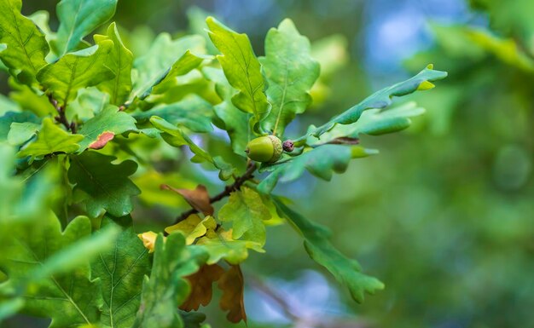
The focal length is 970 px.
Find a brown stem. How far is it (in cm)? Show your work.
Pixel: (223, 192)
Opposite edges: (173, 223), (255, 169)
Apparent size = sqrt((255 - 173)^2 + (223 - 169)^2) = 98 px
Actual size: about 5.8 cm
Distance from the camera = focal length * actual size / apparent size = 970 * 5.8 / 98 = 57.4 cm
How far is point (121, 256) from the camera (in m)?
0.527
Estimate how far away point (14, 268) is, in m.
0.471
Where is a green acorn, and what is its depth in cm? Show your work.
Pixel: (264, 149)
Opposite edges: (245, 150), (281, 147)
Apparent size = sqrt((281 - 245)^2 + (150 - 147)^2) = 36 px
Actual size: about 2.1 cm
Distance from the camera = focal length * actual size / apparent size = 970 * 2.1 / 36 = 56.6 cm
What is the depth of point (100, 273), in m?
0.524
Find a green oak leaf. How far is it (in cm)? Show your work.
Pixel: (380, 99)
Opposite edges: (295, 141), (445, 71)
Apparent size = sqrt((445 - 295)^2 + (141 - 71)^2) = 166 px
Actual size: about 9.0 cm
Distance from the camera = focal length * actual size / apparent size = 970 * 9.0 / 166 = 52.6 cm
